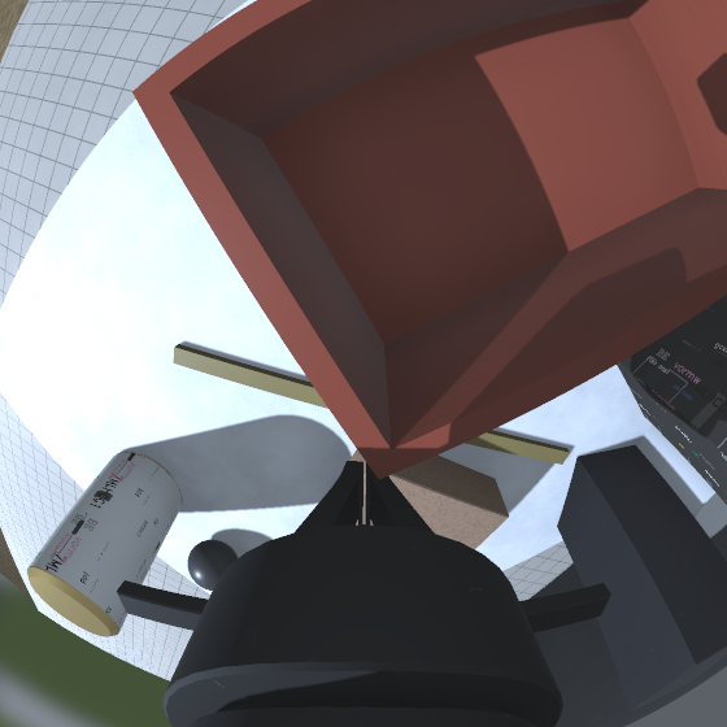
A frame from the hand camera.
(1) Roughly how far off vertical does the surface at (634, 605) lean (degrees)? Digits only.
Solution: 0
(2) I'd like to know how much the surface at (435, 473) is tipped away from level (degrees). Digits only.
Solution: 90
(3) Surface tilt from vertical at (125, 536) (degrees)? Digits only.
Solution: 0
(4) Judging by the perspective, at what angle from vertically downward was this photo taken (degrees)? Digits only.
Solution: 24
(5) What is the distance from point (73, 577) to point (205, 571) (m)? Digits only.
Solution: 0.113
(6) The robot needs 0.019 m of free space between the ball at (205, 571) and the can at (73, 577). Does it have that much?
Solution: Yes.
